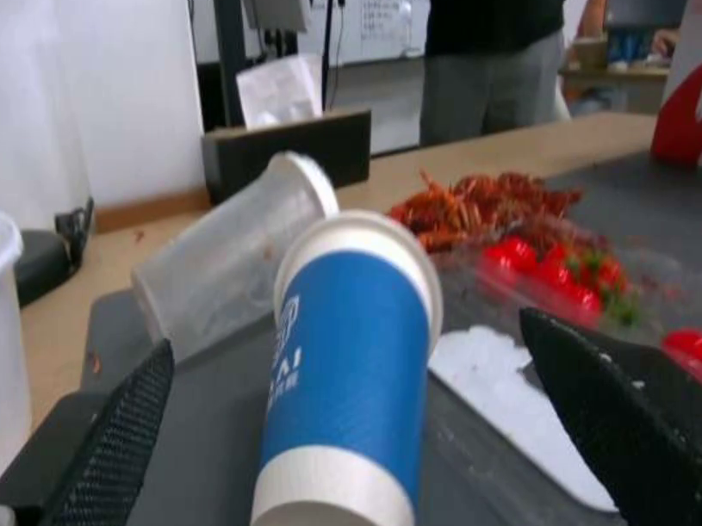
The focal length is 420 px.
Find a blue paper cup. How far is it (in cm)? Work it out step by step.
Pixel: (357, 285)
Edges: (269, 401), (423, 417)
Size in pixels = √((423 - 269)² + (417 - 401)²) = 155 px
True size ≈ 6.4 cm
Depth = focal length · true size / size in pixels = 420 · 6.4 / 155 = 17.3 cm
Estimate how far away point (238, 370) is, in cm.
29.5
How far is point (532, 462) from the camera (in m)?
0.210
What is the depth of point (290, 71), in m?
0.579
